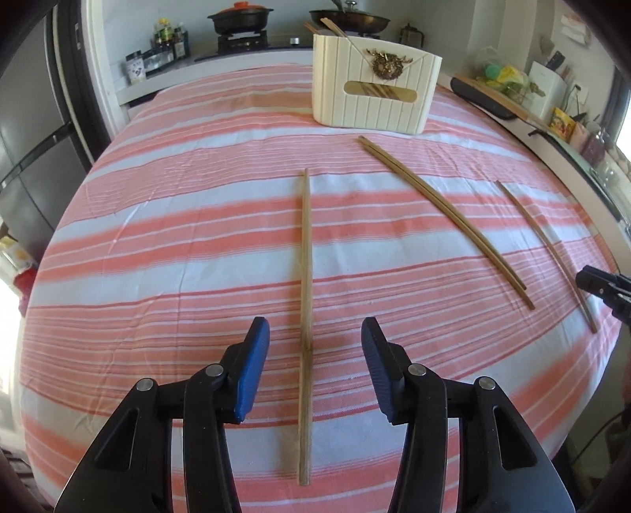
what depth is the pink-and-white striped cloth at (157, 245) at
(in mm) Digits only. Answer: 163
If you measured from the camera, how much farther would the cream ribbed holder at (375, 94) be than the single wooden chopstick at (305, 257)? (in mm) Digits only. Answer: 81
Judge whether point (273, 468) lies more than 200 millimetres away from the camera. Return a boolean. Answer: False
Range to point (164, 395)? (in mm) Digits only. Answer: 63
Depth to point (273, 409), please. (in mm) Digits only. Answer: 106
